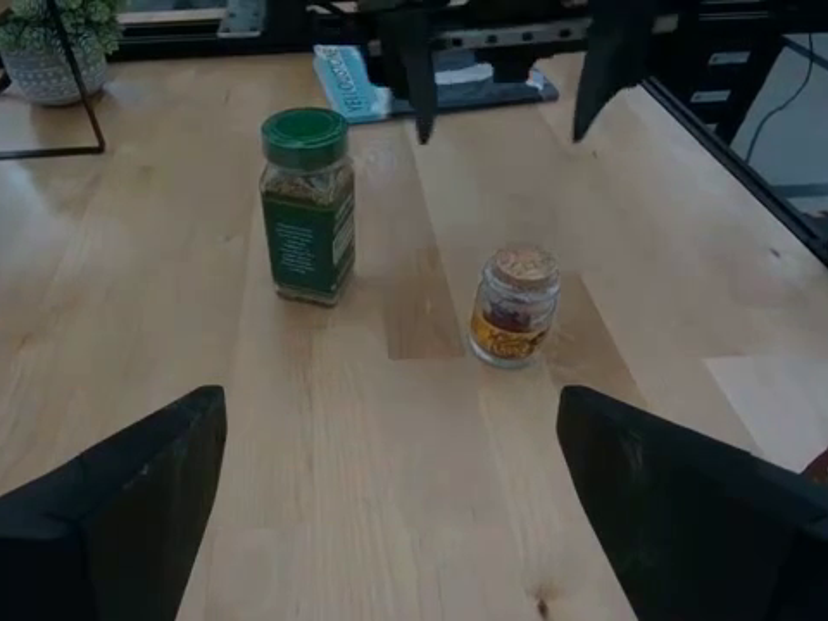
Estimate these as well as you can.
the green-lidded spice jar at (307, 181) left-right offset relative to the gripper = Left: 29 millimetres.
the green-lidded spice jar at (307, 181) forward distance from tips along the gripper's pointing direction = 189 millimetres.
Hand cam up/down from the gripper axis for the green-lidded spice jar at (307, 181) = Up.
